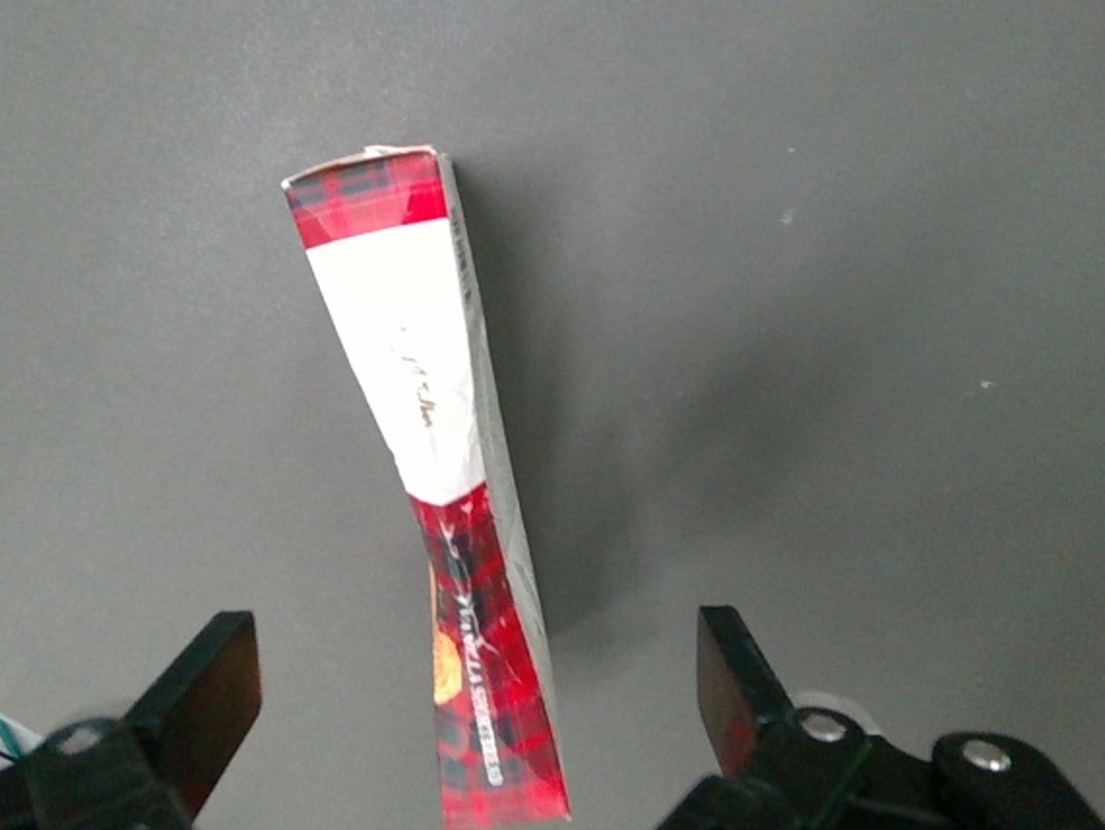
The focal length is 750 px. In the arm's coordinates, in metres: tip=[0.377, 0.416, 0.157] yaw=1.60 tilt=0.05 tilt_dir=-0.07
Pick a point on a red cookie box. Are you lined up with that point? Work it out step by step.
Red cookie box: pixel (435, 479)
Where the gripper would land: (482, 532)
Gap right in the image: about -0.012 m
Gap up in the image: about 0.016 m
Image right, in the arm's axes = (cos(yaw), sin(yaw)) = (cos(1.60), sin(1.60)) = (-0.029, 1.000)
Image up, in the arm's axes = (-sin(yaw), cos(yaw)) = (-1.000, -0.029)
Move = gap right * image right + gap up * image up = -0.012 * (-0.029, 1.000) + 0.016 * (-1.000, -0.029) = (-0.016, -0.012) m
Target = tip + move = (0.377, 0.416) + (-0.016, -0.012) = (0.361, 0.404) m
Length of the move = sqrt((-0.016)^2 + (-0.012)^2) = 0.02000 m
Lined up (within 0.02 m)? 0.02000 >= 0.02, so no
